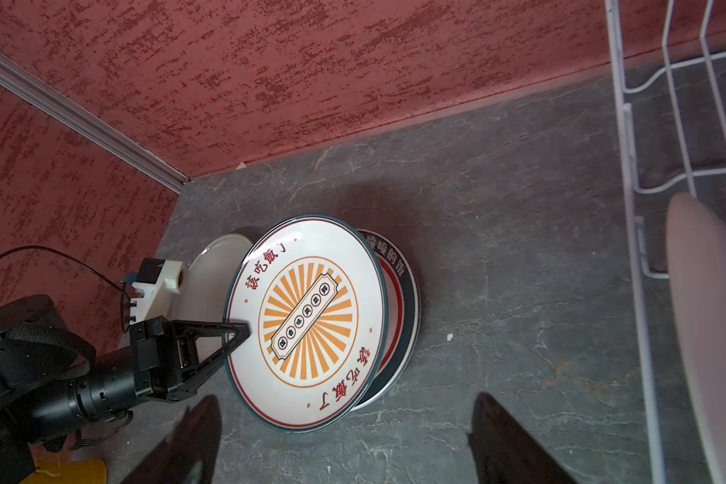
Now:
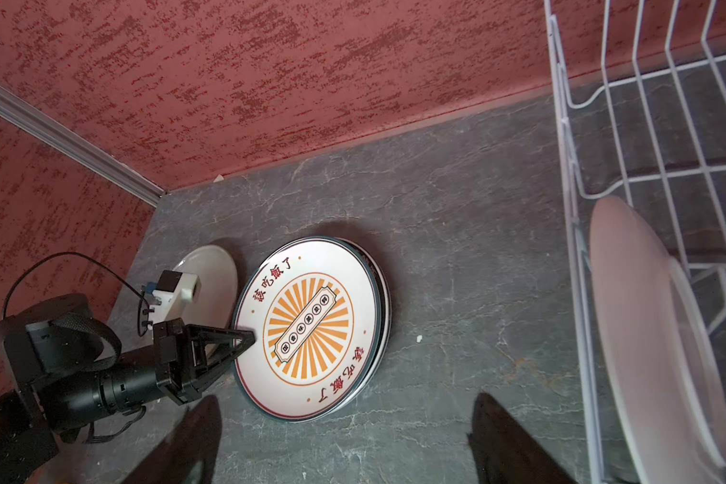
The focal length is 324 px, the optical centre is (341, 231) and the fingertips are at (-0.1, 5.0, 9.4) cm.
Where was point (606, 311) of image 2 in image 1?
[684, 320]
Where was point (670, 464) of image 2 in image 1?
out of view
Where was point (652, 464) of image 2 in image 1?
out of view
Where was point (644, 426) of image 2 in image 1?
out of view
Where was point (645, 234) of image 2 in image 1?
[724, 235]
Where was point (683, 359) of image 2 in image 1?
out of view
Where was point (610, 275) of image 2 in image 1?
[689, 279]
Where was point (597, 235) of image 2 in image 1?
[675, 233]
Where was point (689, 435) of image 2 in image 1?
out of view
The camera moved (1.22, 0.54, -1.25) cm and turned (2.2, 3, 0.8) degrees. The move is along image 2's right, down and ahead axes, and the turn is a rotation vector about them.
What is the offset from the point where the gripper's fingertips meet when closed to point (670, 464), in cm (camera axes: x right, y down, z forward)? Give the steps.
Same point in image 1: out of view, so can't triangulate
Depth by eye: about 13.5 cm
Right of the camera: about 13.8 cm
Down from the camera: about 9.1 cm
From the fingertips = (right, down, depth) - fingertips = (13.8, 9.1, 13.5) - (-0.1, 5.0, 9.4) = (13.9, 4.1, 4.1) cm
Between the fingers? no
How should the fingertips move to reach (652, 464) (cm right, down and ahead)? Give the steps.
Same point in image 1: out of view, so can't triangulate
Depth by eye: about 13.2 cm
Right of the camera: about 12.8 cm
Down from the camera: about 8.9 cm
From the fingertips = (right, down, depth) - fingertips = (12.8, 8.9, 13.2) - (-0.1, 5.0, 9.4) = (12.9, 3.9, 3.8) cm
Between the fingers? no
